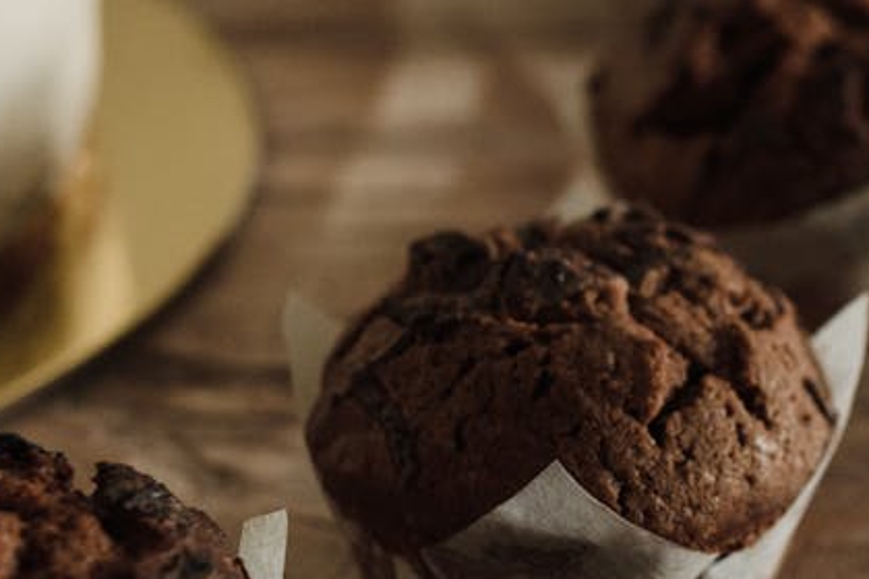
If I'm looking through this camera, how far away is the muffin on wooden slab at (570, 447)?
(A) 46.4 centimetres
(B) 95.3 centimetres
A
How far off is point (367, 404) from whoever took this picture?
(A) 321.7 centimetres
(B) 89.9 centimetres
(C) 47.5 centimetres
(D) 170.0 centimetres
C
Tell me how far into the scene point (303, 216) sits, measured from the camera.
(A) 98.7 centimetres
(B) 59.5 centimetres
B
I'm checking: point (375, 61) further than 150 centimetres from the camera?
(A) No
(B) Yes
A
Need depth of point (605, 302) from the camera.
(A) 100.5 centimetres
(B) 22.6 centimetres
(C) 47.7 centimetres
C
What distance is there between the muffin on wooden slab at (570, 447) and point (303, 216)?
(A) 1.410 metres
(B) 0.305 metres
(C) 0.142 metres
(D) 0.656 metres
C
